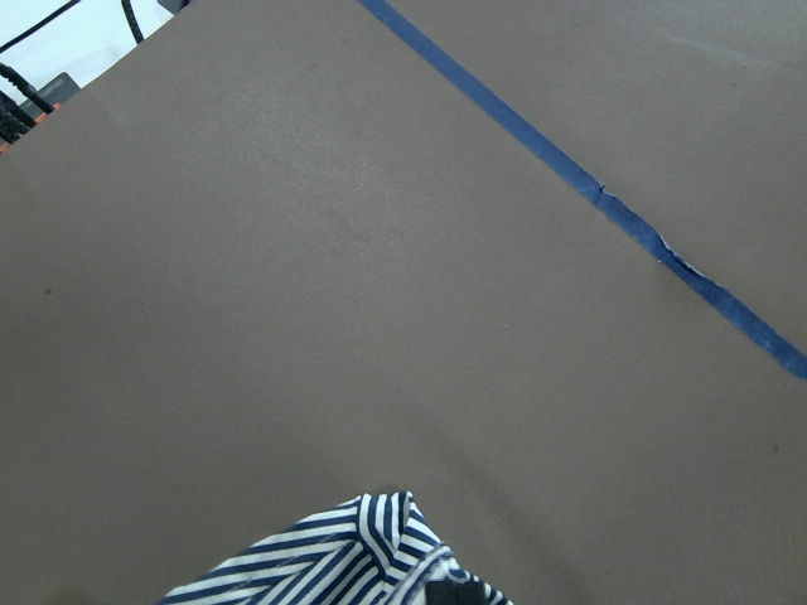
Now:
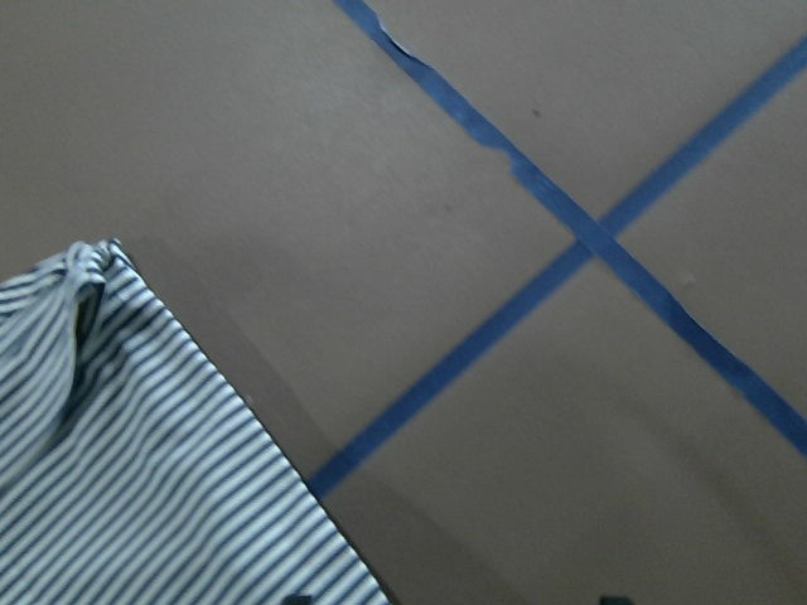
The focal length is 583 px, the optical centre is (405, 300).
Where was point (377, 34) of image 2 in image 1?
[662, 253]
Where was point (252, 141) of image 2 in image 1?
[540, 369]
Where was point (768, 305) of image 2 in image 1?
out of view
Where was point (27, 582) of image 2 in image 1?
out of view
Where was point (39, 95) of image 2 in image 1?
[269, 307]
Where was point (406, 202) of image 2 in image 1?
[730, 441]
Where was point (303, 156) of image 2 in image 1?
[602, 388]
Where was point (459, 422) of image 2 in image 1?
out of view
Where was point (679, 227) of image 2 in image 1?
out of view
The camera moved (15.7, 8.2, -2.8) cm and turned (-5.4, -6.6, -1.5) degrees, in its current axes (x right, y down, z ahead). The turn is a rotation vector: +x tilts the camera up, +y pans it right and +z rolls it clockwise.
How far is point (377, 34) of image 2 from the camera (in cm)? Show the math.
Match in image 1: (662, 253)
Lens distortion: small
With the camera's turn undone = (662, 253) rotated by (5.4, 6.6, 1.5) degrees = (753, 201)
Parallax in x = 753 - 377 = 376 px
Pixels from centre = 753 - 405 = 348 px
Depth = (focal length * move right - pixels from centre * move ahead) / parallax = (583 * 15.7 - 348 * (-2.8)) / 376 = (9153.1 - (-974.4)) / 376 = 10127.5 / 376 = 26.9 cm
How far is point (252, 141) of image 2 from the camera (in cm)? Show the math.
Match in image 1: (540, 369)
Lens distortion: small
With the camera's turn undone = (540, 369) rotated by (5.4, 6.6, 1.5) degrees = (611, 320)
Parallax in x = 611 - 252 = 359 px
Pixels from centre = 611 - 405 = 206 px
Depth = (focal length * move right - pixels from centre * move ahead) / parallax = (583 * 15.7 - 206 * (-2.8)) / 359 = (9153.1 - (-576.8)) / 359 = 9729.9 / 359 = 27.1 cm
